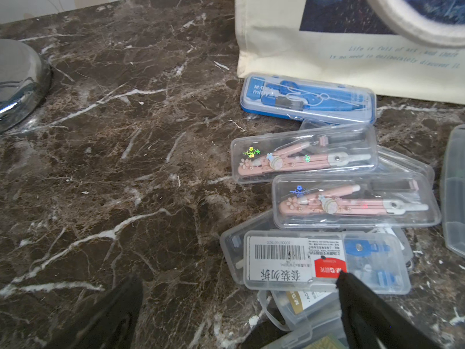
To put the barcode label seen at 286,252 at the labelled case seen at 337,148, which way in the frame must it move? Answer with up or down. up
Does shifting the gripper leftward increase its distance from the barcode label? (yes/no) Yes
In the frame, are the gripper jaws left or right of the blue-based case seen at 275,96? left
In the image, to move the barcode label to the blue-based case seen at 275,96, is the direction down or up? up
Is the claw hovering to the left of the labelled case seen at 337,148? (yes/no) Yes
